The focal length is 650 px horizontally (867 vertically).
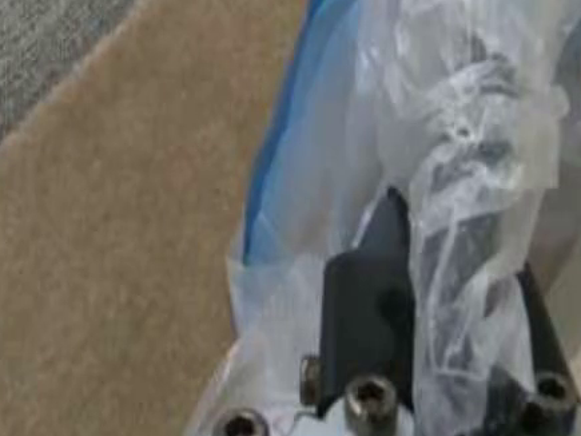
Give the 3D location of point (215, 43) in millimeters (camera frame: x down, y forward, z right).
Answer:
(-102, 524, -57)

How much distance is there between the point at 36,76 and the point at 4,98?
0.082 feet

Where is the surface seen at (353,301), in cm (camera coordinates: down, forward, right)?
(1.1, 11.4, 1.1)

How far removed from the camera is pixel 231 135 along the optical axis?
1.612 feet

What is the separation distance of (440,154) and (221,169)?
380 mm

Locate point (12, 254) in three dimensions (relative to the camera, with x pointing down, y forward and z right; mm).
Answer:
(18, 432, -175)

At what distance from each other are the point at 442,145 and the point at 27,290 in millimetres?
372

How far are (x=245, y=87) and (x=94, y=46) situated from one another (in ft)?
0.378

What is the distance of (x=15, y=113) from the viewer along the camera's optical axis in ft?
1.570

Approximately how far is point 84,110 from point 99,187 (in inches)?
1.99

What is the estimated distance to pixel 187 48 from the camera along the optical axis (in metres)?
0.518

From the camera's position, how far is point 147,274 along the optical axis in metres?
0.439

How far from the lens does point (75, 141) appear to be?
0.471m

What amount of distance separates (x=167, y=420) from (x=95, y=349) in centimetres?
5.7

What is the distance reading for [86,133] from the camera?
0.476 meters

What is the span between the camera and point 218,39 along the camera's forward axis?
525 millimetres

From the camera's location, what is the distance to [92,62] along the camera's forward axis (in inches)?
19.68

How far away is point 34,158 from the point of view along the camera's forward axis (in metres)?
0.462
